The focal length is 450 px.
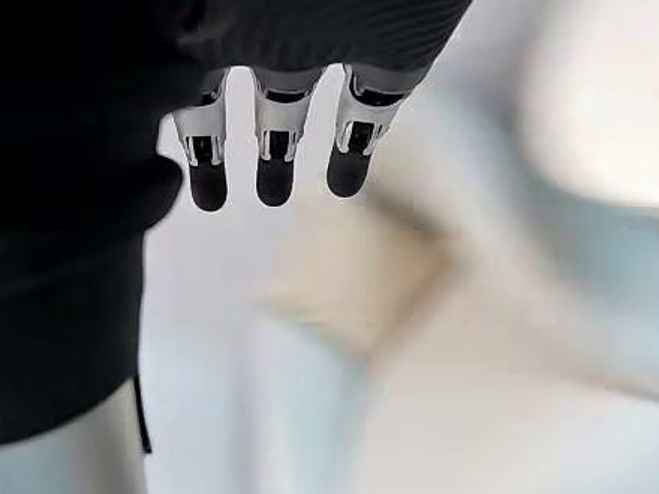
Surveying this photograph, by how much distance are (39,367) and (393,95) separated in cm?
10.1

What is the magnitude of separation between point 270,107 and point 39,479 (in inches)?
4.15

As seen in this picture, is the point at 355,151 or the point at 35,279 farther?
the point at 355,151

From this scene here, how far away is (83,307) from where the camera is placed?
58mm

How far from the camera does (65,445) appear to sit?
6.5 centimetres

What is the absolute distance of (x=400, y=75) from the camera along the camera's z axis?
0.095 m

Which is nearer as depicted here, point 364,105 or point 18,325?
point 18,325

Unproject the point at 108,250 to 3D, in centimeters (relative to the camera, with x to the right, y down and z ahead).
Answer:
(-3.0, 0.1, 5.7)

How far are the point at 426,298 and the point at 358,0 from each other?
0.913 metres

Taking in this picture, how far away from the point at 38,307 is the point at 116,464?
3.5 cm

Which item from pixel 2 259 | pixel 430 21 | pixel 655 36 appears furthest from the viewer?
pixel 655 36

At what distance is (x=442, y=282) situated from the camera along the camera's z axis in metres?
0.925

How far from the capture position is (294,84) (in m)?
0.114

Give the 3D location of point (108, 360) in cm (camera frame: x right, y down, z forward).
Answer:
(-3.3, 1.7, 6.5)

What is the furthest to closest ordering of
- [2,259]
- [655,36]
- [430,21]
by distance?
[655,36], [430,21], [2,259]

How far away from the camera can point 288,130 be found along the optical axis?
0.142m

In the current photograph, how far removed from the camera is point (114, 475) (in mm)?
74

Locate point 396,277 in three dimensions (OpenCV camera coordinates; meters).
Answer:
(0.130, 0.062, 0.959)

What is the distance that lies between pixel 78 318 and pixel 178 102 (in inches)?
1.30

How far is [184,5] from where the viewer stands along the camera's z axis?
5.4 centimetres

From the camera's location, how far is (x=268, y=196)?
0.164m

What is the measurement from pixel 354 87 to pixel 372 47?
4.5cm

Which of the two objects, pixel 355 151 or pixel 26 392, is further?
pixel 355 151
